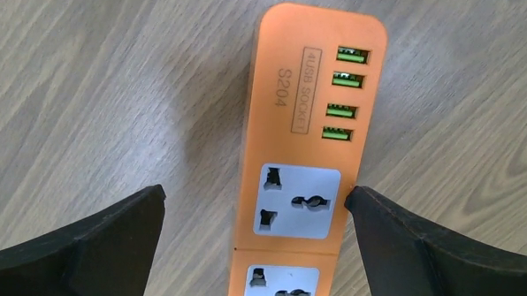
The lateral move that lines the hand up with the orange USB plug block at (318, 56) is 2.4 centimeters right.
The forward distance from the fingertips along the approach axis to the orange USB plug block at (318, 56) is 2.7 centimeters.
